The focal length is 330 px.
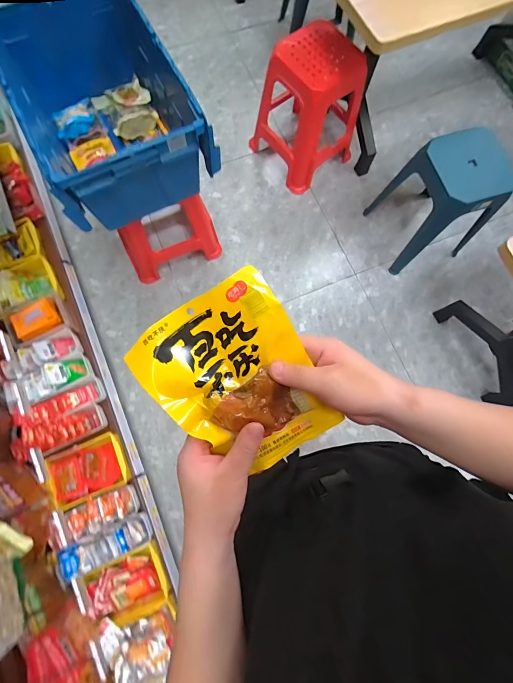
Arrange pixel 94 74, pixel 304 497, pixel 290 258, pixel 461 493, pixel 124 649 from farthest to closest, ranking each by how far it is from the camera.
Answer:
1. pixel 290 258
2. pixel 94 74
3. pixel 124 649
4. pixel 304 497
5. pixel 461 493

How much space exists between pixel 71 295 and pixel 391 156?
1.719m

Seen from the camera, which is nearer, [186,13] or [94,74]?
[94,74]

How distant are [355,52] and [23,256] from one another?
5.026 ft

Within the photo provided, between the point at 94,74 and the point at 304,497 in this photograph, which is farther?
the point at 94,74

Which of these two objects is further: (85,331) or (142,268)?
(142,268)

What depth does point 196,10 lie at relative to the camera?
1.982 metres

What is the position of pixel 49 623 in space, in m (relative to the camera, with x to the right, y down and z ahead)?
(-0.566, 0.773, 0.910)

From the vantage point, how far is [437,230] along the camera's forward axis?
4.339 ft

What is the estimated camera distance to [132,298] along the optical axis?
152.6 centimetres

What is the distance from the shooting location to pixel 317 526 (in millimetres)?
356

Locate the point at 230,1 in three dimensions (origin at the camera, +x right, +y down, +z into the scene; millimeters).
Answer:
(-158, -2050, 2003)

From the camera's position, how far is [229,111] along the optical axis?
1.813m

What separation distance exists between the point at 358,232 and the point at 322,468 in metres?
1.489

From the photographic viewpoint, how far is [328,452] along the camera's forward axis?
0.588 meters

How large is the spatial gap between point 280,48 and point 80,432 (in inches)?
63.38

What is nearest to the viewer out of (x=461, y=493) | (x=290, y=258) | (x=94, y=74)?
(x=461, y=493)

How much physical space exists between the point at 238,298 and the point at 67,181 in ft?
2.500

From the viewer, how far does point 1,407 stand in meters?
1.066

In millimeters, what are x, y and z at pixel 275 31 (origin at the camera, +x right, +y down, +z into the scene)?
(110, -1840, 1966)

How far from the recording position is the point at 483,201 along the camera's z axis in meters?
1.244

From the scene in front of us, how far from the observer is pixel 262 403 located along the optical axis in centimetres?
34.4

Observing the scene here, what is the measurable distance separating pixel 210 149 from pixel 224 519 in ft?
3.018
